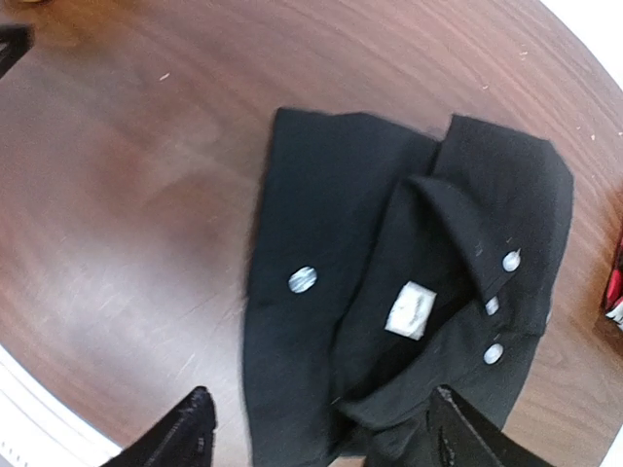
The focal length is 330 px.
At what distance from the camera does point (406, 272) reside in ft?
0.690

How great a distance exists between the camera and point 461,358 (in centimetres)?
19.0

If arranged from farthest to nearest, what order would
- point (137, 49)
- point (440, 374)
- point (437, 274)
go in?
1. point (137, 49)
2. point (437, 274)
3. point (440, 374)

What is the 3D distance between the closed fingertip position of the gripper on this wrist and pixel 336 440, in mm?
142

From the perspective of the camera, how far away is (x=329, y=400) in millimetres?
202

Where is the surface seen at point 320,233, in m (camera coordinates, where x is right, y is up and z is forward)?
(0.003, -0.002, 0.219)

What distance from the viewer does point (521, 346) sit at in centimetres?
19.5

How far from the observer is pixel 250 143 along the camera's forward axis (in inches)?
9.42

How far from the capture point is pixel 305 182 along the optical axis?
22.3 centimetres

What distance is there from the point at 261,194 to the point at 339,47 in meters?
0.146

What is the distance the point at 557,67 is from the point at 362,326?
389 mm

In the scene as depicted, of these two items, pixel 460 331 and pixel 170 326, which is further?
pixel 170 326

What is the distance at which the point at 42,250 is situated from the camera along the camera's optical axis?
208 millimetres

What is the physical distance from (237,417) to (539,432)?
1.064ft

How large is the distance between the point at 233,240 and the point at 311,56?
164 millimetres

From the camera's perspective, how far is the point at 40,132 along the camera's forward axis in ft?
0.698

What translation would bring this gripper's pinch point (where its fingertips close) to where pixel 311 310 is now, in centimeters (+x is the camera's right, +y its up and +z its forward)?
(-0.5, 0.2, 12.1)

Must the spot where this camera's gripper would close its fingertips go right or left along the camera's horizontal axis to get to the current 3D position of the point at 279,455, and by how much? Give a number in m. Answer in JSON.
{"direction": "left", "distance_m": 0.027}

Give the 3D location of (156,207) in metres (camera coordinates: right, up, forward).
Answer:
(-0.119, 0.018, 0.226)

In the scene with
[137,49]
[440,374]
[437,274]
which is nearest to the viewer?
[440,374]

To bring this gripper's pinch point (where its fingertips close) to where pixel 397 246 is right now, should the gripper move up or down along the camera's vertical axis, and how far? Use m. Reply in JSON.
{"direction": "up", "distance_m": 0.045}

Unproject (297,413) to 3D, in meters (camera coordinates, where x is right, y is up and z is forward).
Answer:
(-0.013, -0.123, 0.199)

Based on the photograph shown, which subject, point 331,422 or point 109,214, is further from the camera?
point 109,214

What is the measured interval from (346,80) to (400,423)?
0.263 m

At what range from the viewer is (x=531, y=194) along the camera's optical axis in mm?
197

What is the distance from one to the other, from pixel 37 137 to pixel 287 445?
32.5cm

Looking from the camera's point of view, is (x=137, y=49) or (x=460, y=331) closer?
(x=460, y=331)
